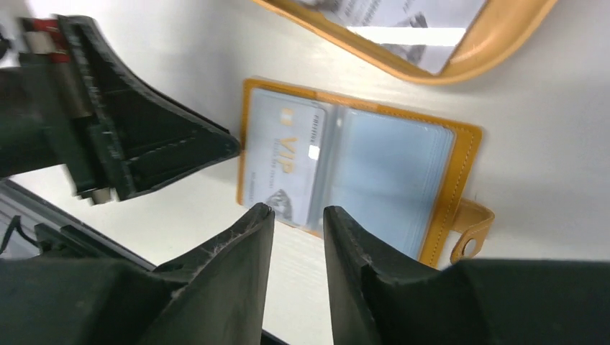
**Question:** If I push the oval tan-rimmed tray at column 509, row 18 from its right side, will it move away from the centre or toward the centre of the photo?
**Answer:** Toward the centre

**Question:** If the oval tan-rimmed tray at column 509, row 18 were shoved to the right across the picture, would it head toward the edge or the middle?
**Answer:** The edge

